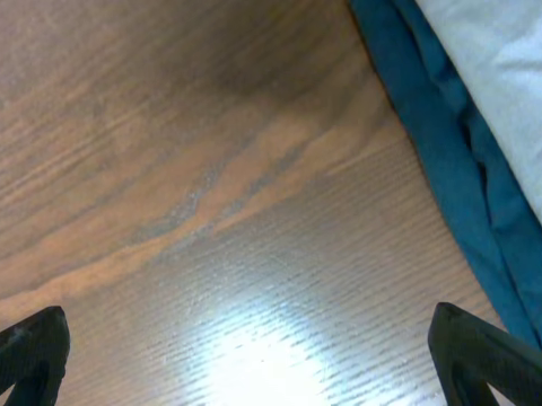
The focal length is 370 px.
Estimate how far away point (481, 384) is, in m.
0.075
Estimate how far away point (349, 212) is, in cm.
20.9
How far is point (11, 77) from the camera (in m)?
0.233
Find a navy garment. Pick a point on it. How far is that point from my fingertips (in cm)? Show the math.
Where the fingertips would meet: at (245, 336), depth ≈ 9.5 cm
Navy garment: at (491, 220), depth ≈ 19.4 cm
Forward = object depth − fingertip depth = 19.4 − 9.5 = 9.9 cm
Right of the fingertips ≈ 13.1 cm
Down from the fingertips ≈ -2.5 cm
Distance = √(forward² + right² + down²) = √(9.9² + 13.1² + (-2.5)²) = 16.6 cm
